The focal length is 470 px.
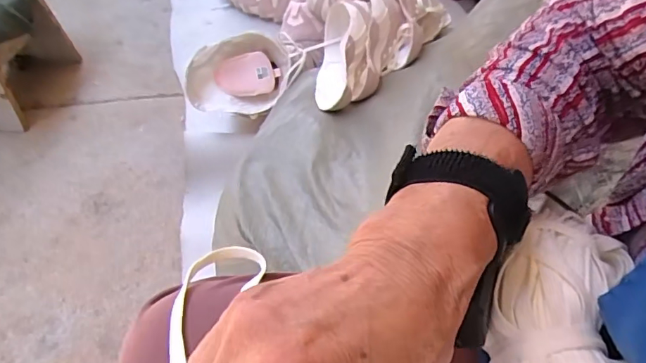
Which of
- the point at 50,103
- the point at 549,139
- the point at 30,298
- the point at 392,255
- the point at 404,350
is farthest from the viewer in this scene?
the point at 50,103

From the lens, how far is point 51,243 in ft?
2.928

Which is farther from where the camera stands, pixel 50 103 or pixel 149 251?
pixel 50 103

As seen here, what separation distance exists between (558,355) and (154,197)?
2.831 feet

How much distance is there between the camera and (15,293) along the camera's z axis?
81.6cm

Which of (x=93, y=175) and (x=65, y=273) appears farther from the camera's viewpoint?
(x=93, y=175)

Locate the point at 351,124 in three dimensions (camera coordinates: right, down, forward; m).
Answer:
(0.045, -0.091, 0.752)

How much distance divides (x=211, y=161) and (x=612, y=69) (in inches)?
30.33

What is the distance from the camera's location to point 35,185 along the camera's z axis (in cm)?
100.3

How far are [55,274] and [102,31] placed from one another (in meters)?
0.941

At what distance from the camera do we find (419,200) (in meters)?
0.206

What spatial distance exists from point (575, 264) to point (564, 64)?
4.10 inches

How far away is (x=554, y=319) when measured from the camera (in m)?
0.232

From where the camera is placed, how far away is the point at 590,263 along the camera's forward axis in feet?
0.820

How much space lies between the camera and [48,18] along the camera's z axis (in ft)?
3.994

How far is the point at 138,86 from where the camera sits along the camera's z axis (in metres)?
1.251

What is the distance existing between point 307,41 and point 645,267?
0.953 m

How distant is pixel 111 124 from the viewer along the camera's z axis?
1.126m

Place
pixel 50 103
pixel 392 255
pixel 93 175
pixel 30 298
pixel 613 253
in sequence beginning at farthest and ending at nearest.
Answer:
pixel 50 103 > pixel 93 175 > pixel 30 298 > pixel 613 253 > pixel 392 255

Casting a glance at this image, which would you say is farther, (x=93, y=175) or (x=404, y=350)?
(x=93, y=175)

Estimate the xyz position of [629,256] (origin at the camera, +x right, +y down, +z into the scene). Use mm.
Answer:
(173, 42, 268)

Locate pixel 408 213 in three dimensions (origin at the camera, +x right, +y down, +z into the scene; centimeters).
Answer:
(3.6, 1.4, 20.2)

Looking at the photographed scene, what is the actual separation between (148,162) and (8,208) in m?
0.283
